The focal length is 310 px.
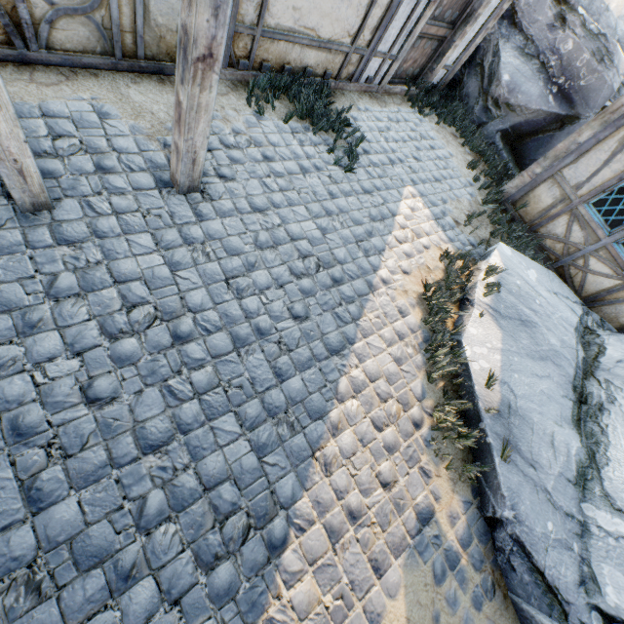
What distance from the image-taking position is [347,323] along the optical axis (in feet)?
12.6

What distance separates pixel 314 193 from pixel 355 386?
2743 millimetres

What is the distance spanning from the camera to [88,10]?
127 inches

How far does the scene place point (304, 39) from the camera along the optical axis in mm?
4625

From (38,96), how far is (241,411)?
12.8 feet

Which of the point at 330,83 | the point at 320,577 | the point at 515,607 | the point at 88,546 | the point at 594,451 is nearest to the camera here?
the point at 88,546

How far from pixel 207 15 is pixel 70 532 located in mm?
3655

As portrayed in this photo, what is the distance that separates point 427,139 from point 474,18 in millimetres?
2096

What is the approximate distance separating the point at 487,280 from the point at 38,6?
6.27 metres

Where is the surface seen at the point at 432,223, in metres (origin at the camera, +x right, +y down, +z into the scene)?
(2.10, -1.54, 5.43)

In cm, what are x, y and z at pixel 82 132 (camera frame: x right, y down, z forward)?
(-244, -191, 332)

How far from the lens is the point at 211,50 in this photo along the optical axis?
2.32m

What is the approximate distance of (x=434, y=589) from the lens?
3.05 m

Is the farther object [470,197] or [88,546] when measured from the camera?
[470,197]

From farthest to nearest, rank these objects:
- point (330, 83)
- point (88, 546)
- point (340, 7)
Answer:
point (330, 83) → point (340, 7) → point (88, 546)

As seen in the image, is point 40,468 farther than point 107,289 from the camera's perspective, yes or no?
No

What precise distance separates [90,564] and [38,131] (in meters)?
3.86

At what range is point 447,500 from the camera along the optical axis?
348 centimetres

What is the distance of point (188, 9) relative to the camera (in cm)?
212

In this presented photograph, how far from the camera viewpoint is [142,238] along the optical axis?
3.15 m

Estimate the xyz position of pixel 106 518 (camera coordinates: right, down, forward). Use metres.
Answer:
(-1.48, 1.49, 2.25)

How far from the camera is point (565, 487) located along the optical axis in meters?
3.61

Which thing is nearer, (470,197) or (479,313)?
(479,313)
